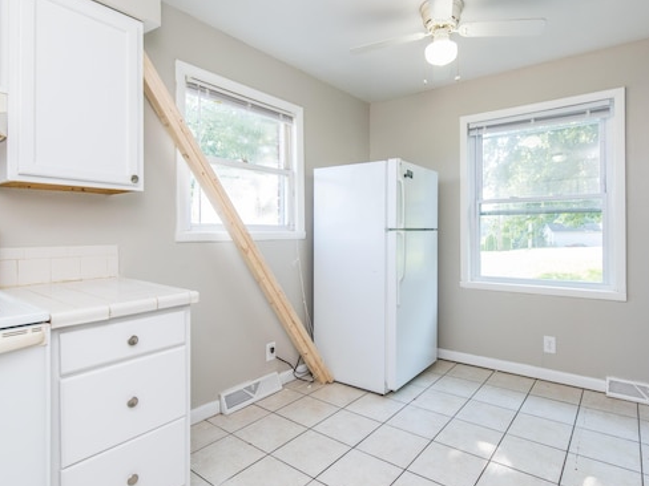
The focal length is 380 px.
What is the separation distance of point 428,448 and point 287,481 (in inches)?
30.1

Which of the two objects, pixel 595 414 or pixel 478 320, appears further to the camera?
pixel 478 320

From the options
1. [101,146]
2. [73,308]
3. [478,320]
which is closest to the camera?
[73,308]

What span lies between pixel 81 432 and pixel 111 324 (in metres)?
0.35

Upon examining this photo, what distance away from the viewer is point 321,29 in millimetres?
2463

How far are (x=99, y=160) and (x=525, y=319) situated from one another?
302 centimetres

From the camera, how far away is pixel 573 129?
2781 mm

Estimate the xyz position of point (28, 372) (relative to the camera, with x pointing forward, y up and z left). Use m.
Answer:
(1.21, -0.38, 0.87)

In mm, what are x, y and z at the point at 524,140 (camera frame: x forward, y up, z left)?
(2998, 838, -1633)

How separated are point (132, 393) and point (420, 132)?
3026mm

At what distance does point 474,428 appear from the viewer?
2233mm

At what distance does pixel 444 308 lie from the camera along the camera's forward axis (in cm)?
337

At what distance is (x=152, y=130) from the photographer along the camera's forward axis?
220 centimetres

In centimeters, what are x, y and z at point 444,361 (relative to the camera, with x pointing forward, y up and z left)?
(335, -105, -108)

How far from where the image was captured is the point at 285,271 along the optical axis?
301 centimetres

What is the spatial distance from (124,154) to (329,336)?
6.23 ft

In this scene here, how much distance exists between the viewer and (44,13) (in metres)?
1.56

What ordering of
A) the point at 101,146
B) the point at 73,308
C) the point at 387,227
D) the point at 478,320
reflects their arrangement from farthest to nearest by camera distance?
the point at 478,320 > the point at 387,227 > the point at 101,146 > the point at 73,308

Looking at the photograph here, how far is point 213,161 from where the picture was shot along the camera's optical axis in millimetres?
2526

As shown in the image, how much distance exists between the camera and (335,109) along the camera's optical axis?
3437mm

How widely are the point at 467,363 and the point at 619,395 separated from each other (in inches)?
42.3

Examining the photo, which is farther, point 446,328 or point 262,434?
point 446,328

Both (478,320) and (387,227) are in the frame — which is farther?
(478,320)
